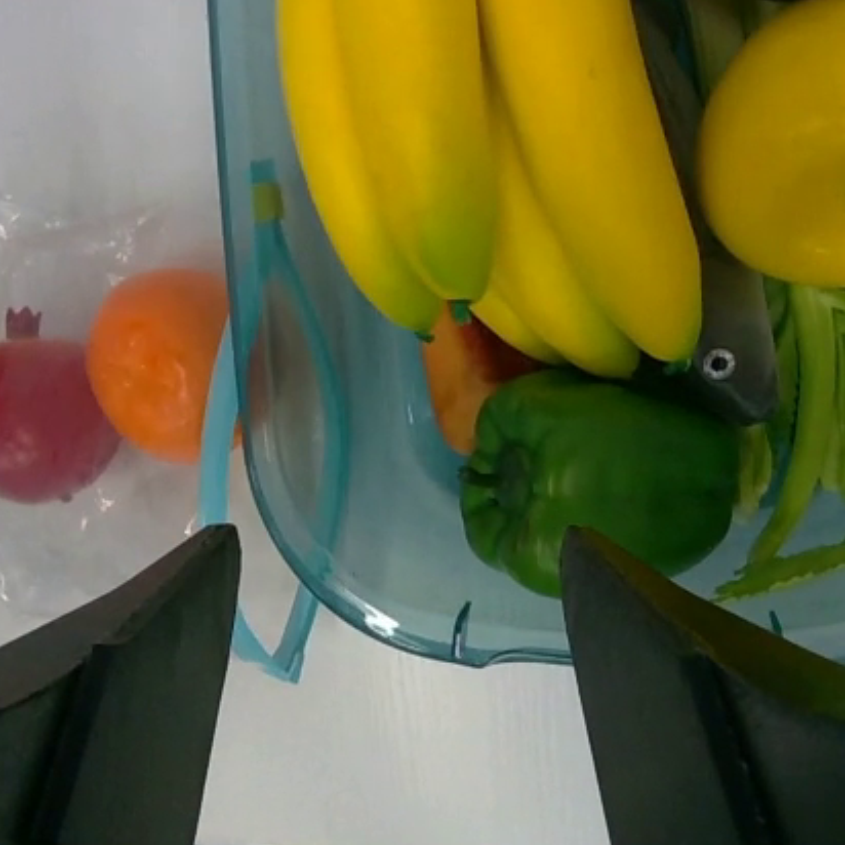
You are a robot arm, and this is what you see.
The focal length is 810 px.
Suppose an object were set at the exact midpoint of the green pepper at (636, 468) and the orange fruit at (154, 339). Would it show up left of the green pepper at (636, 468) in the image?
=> Yes.
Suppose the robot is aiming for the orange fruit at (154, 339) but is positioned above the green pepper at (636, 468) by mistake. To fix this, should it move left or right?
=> Left.
